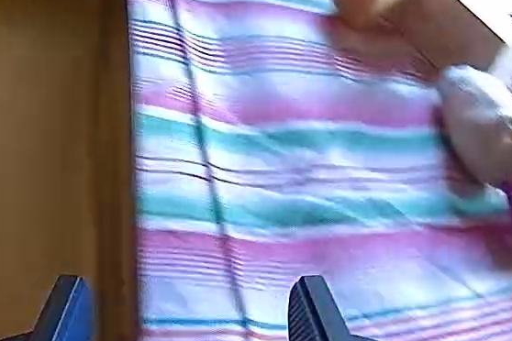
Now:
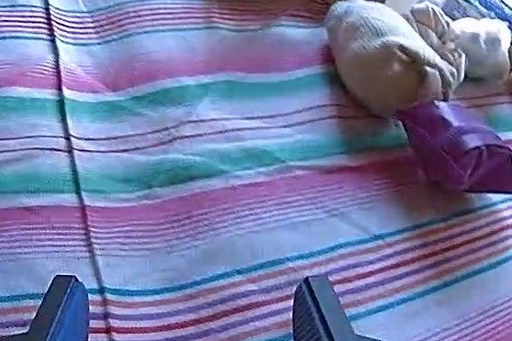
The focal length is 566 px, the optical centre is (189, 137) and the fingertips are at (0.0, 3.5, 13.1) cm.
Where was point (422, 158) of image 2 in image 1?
out of view
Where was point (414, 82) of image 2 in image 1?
out of view
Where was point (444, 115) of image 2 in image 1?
out of view
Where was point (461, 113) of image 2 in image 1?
out of view
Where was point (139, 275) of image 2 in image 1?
[275, 309]
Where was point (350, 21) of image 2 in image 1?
[466, 89]
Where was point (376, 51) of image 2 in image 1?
[491, 123]
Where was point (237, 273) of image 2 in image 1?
[364, 317]
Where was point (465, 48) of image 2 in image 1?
out of view
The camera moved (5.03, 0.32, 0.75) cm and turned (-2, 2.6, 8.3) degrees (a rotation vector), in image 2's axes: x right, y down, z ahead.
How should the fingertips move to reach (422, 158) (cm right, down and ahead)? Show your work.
Match in image 1: out of view, so can't triangulate
Depth: about 25.0 cm
Right of the camera: about 11.0 cm
Down from the camera: about 1.0 cm
From the fingertips = (right, down, depth) - fingertips = (11.0, 1.0, 25.0) - (0.0, 3.5, 13.1) = (11.0, -2.5, 11.9) cm
Between the fingers? no
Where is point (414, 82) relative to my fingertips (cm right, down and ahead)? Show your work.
Match in image 1: out of view, so can't triangulate
Depth: about 25.8 cm
Right of the camera: about 10.9 cm
Down from the camera: about -2.7 cm
From the fingertips = (right, down, depth) - fingertips = (10.9, -2.7, 25.8) - (0.0, 3.5, 13.1) = (10.9, -6.2, 12.7) cm
Between the fingers? no
